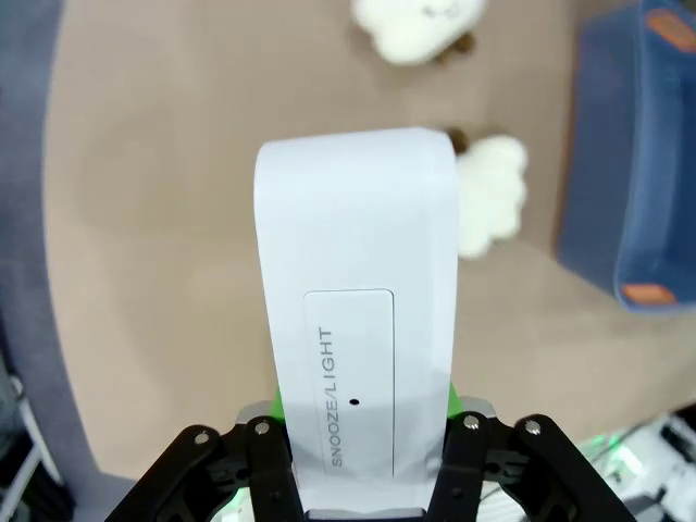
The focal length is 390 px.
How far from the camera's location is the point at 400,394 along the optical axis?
9.6 centimetres

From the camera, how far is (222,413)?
0.32 metres

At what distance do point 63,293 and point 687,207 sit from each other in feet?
2.06

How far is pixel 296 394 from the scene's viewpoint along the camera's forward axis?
9.8 centimetres

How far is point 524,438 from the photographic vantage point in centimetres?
9.3

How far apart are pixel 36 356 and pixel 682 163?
1.80 metres

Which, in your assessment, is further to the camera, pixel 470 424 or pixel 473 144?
pixel 473 144

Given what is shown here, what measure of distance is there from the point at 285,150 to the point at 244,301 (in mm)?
232

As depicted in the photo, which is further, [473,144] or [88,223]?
[473,144]

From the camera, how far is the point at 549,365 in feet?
1.24

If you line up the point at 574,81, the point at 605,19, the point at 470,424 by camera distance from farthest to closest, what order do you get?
the point at 574,81 → the point at 605,19 → the point at 470,424

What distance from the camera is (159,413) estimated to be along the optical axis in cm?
31.1

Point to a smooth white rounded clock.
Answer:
[353,327]

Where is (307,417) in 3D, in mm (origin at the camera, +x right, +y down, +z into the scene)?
(-11, 40, 100)

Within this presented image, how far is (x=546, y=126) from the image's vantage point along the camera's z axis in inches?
11.99

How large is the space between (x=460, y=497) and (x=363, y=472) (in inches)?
1.52

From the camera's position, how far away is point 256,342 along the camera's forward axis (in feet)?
1.01

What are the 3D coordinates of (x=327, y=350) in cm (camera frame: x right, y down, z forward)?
(-0.5, 2.0, 9.3)
